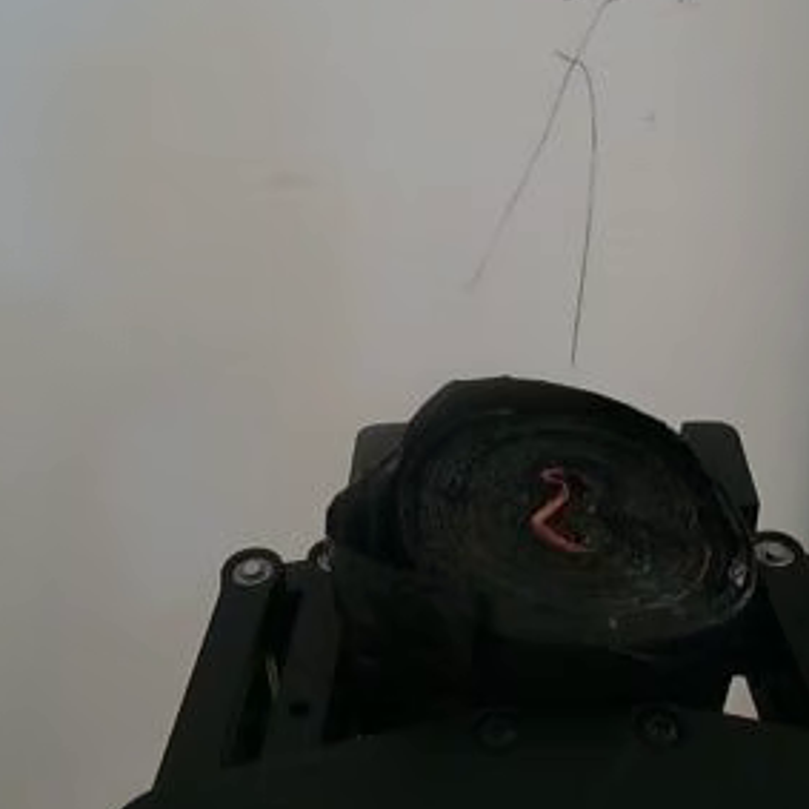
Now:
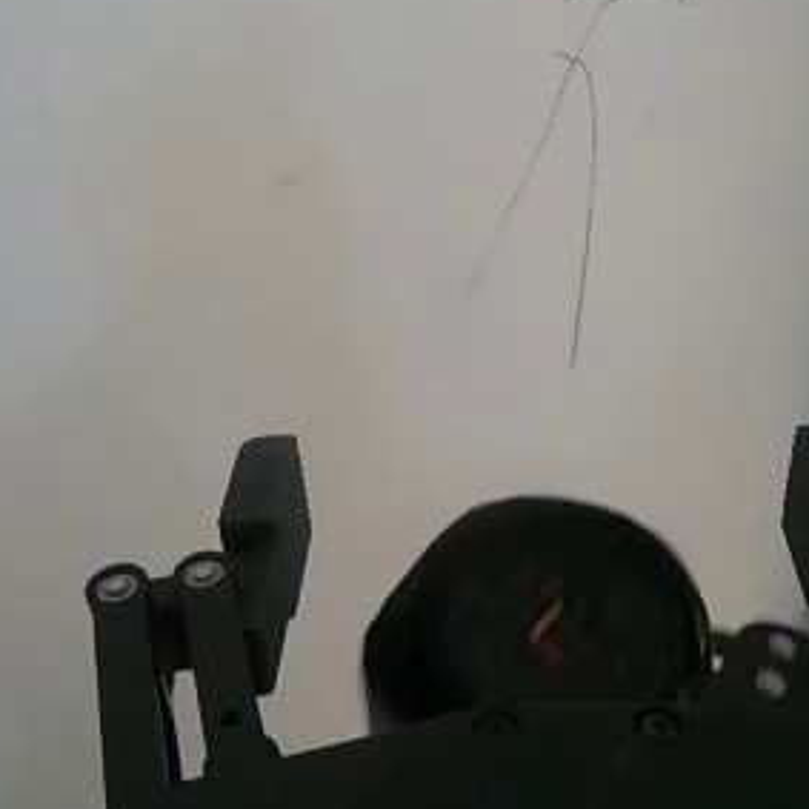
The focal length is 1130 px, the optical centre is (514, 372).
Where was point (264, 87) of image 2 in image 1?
[262, 86]
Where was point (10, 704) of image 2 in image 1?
[6, 707]
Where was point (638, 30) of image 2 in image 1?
[638, 29]
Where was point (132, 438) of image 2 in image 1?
[130, 440]
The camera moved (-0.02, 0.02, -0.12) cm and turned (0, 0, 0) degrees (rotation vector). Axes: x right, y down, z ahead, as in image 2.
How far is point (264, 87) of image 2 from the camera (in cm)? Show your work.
Match in image 1: (262, 86)
Lens distortion: small
Corrected for the turn = (262, 86) rotated by (0, 0, 0) degrees = (262, 86)
Disparity in x = 262 - 264 = -2 px, too small to triangulate
Depth ≈ 27.2 cm
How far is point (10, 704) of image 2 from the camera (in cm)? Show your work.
Match in image 1: (6, 707)
Lens distortion: small
Corrected for the turn = (6, 707) rotated by (0, 0, 0) degrees = (6, 707)
Disparity in x = 6 - 10 = -4 px, too small to triangulate
Depth ≈ 23.2 cm
